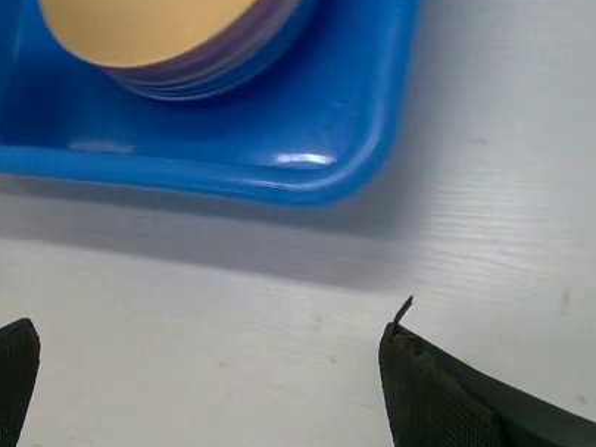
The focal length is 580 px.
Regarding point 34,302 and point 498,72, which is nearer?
point 498,72

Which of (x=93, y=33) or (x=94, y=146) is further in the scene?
(x=94, y=146)

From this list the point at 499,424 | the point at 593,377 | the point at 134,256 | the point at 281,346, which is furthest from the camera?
the point at 134,256

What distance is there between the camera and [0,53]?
19.34 inches

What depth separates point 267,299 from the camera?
39.5cm

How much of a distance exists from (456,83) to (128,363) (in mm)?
300

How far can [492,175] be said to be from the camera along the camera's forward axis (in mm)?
376

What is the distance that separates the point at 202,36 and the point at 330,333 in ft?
0.68

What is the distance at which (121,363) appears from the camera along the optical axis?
413mm

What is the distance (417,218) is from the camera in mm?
381

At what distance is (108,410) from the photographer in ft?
1.34

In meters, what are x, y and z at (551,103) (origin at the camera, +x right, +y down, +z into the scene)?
(0.153, -0.072, 0.377)

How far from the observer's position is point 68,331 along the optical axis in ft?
1.41

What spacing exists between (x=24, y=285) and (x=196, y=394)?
7.03 inches

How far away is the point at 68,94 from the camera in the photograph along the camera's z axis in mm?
473

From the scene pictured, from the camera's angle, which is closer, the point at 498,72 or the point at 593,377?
the point at 593,377

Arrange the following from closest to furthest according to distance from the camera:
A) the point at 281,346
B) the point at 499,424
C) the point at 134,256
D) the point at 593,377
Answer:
the point at 499,424, the point at 593,377, the point at 281,346, the point at 134,256

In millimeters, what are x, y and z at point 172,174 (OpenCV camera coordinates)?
(-64, -25, 292)

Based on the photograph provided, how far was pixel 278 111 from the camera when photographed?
1.373 feet

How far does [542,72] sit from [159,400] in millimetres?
333

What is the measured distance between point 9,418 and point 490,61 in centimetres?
36.1

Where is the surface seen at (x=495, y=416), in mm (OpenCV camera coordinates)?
(30, 29, 88)

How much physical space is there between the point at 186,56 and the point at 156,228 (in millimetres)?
137
